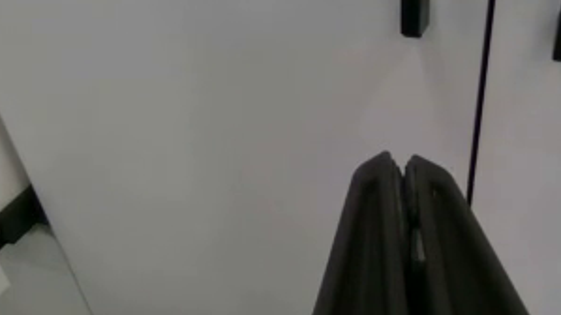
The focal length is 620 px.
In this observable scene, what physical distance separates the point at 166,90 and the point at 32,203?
236mm

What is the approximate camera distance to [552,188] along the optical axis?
0.355m

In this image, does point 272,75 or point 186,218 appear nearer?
point 272,75

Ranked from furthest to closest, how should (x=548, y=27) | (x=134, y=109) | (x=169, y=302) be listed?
1. (x=169, y=302)
2. (x=134, y=109)
3. (x=548, y=27)

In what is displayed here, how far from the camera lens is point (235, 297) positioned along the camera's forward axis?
56.0cm

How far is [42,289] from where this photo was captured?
2.287ft

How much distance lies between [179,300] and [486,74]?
1.270 feet

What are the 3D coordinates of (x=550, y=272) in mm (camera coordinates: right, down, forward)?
(182, 78, 391)

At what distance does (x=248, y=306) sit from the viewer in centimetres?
56.1

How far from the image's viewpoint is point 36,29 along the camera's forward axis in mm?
467

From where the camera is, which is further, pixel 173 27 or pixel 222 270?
pixel 222 270

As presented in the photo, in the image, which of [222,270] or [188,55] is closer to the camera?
[188,55]

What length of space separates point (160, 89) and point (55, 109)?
110 mm

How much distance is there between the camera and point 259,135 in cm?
43.5

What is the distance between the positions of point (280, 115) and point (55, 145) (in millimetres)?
220

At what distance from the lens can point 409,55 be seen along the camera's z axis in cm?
34.9

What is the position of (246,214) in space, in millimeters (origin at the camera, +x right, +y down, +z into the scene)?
(-24, 46, 488)

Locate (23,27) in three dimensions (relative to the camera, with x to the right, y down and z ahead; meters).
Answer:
(-0.180, -0.092, 0.471)

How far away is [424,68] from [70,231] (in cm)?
39.7

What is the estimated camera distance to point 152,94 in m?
0.456

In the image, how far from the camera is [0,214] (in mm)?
587

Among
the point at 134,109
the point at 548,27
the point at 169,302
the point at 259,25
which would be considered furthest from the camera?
the point at 169,302

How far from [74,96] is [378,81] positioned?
24.7cm
